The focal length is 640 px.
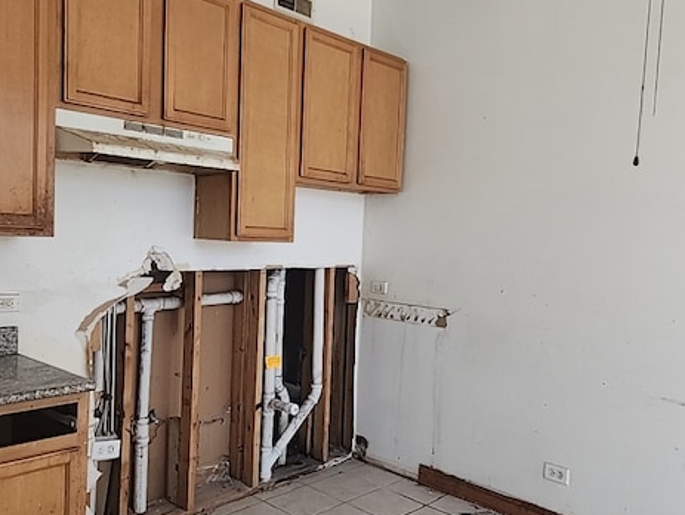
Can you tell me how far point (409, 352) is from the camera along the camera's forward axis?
3886 millimetres

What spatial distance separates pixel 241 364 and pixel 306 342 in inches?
25.0

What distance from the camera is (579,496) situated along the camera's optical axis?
3137 millimetres

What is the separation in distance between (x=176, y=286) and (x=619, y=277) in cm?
214

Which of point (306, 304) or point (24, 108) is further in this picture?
point (306, 304)

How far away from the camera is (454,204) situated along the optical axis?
3659 millimetres

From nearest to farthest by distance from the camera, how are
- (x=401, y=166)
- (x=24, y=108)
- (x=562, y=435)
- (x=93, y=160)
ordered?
(x=24, y=108)
(x=93, y=160)
(x=562, y=435)
(x=401, y=166)

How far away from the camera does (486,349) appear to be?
11.5ft

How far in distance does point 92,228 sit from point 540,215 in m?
2.18

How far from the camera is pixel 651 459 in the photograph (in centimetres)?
291

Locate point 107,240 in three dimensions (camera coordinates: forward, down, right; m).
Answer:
(2.88, -0.08, -1.06)

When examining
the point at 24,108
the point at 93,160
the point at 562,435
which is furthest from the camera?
the point at 562,435

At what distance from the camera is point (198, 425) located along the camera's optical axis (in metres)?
3.52

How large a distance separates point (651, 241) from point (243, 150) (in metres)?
1.92

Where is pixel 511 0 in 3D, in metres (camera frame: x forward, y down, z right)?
(3.42, -1.36, 0.90)

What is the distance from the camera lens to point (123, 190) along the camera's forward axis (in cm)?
293

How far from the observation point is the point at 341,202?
157 inches

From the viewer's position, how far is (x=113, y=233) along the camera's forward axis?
2903mm

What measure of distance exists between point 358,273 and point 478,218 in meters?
0.94

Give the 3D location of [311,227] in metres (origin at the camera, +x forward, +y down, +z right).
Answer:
(3.83, -0.18, -0.19)

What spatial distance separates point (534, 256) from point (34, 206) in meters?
2.34

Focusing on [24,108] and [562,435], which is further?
[562,435]
